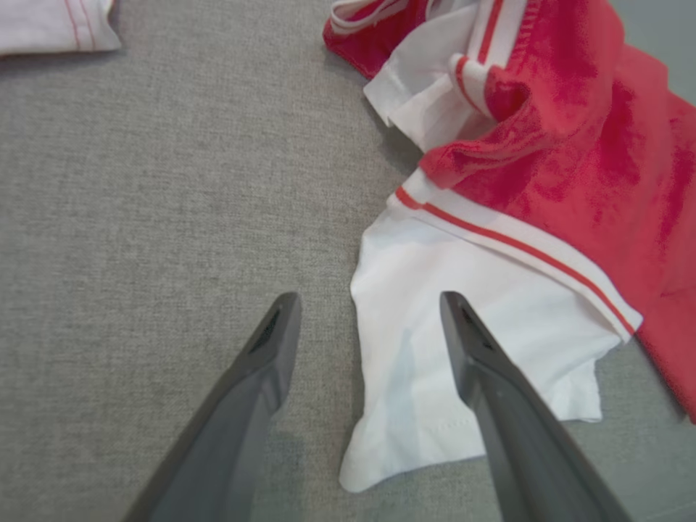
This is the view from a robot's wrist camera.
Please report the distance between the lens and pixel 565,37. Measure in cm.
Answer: 12.4 cm
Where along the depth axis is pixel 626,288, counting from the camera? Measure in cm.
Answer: 15.6 cm
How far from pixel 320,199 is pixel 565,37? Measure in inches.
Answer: 4.4 in
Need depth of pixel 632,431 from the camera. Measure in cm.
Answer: 15.8 cm
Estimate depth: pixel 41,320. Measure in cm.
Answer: 11.9 cm
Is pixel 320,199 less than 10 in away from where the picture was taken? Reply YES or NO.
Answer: YES
